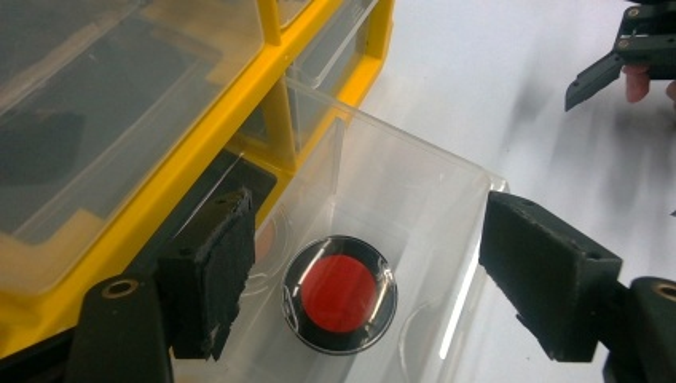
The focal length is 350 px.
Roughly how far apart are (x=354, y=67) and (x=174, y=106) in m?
0.187

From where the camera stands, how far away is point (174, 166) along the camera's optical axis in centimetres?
11.4

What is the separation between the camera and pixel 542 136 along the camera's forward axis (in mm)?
282

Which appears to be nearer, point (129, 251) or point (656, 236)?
point (129, 251)

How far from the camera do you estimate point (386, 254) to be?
230mm

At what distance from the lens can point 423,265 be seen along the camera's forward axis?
0.227 m

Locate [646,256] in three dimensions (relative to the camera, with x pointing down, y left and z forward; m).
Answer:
(0.044, -0.211, 0.235)

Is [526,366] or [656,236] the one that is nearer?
[526,366]

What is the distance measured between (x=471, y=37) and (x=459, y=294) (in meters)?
0.303

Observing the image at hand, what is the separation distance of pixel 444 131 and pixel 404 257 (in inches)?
4.51

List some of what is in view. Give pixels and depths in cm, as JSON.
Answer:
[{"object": "drawer", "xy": [415, 198], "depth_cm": 25.1}]

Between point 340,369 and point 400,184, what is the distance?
130 mm

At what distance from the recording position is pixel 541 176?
0.263m

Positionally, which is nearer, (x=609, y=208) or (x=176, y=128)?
(x=176, y=128)

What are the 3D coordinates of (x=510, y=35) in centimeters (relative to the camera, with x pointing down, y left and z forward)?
(-15.4, -17.1, 34.0)

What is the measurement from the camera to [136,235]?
4.19 inches

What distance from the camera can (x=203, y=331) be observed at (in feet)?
0.208

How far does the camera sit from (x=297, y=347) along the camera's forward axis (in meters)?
0.200
